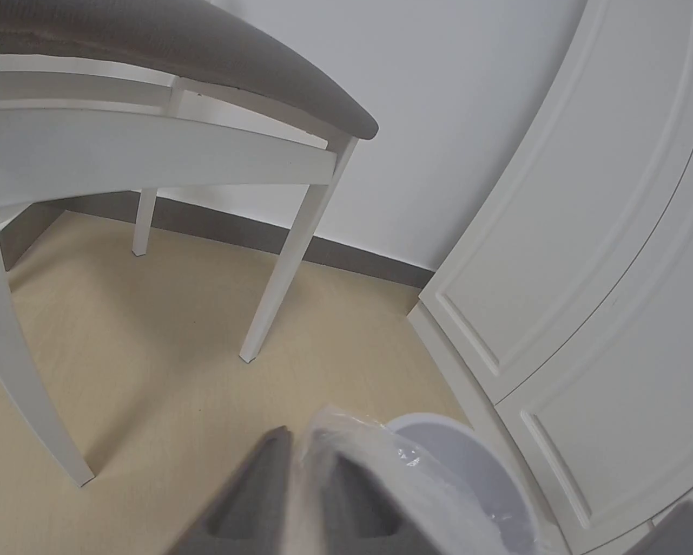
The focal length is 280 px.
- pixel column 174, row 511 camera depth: 232 mm
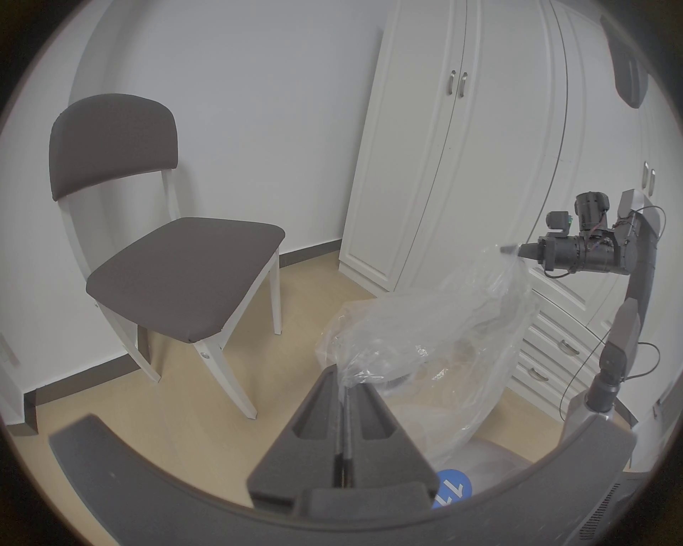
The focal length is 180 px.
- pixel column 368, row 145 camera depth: 754 mm
